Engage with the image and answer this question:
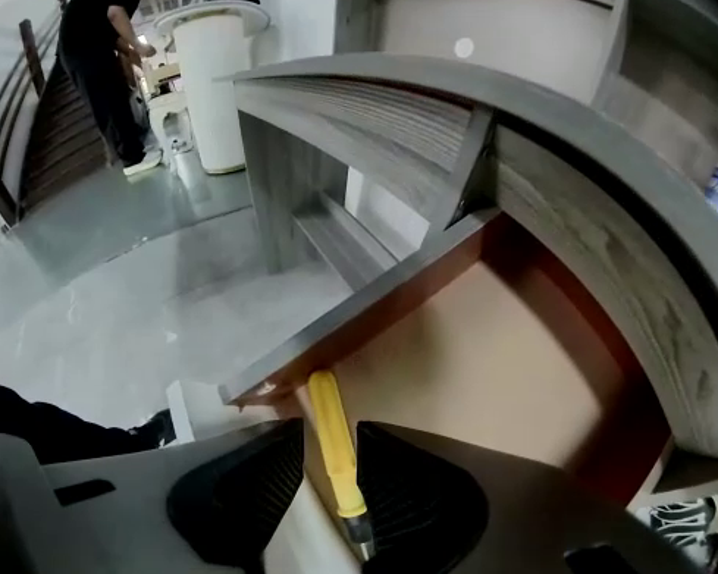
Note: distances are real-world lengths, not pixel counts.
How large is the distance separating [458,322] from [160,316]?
1002 millimetres

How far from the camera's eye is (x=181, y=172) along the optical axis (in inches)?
35.69

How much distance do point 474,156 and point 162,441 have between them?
0.752m

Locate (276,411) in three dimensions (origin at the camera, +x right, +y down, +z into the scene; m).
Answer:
(-0.060, 0.093, 0.142)

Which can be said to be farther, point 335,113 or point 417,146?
point 335,113

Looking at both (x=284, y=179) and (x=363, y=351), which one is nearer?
(x=363, y=351)

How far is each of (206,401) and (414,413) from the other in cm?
13.1

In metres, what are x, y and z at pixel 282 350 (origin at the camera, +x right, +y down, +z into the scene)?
(-0.039, 0.032, 0.105)

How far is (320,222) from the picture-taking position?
74.7 cm

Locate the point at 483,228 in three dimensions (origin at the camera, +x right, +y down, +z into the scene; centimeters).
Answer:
(7.6, -3.7, 12.8)

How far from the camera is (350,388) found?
149 millimetres

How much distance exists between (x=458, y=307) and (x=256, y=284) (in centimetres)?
83.5

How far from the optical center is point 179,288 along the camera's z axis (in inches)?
28.37

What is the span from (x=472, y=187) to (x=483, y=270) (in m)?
0.076

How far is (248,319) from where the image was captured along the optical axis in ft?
2.437

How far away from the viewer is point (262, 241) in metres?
0.758

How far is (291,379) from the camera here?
0.412 ft

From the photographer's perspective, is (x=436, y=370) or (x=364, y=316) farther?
(x=436, y=370)

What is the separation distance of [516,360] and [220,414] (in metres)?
0.193

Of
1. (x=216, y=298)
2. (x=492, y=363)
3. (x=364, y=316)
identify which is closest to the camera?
(x=364, y=316)

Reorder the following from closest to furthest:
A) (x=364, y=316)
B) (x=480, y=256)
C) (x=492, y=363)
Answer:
(x=364, y=316), (x=492, y=363), (x=480, y=256)

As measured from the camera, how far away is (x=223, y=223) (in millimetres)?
690

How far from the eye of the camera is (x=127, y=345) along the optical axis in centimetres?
57.0
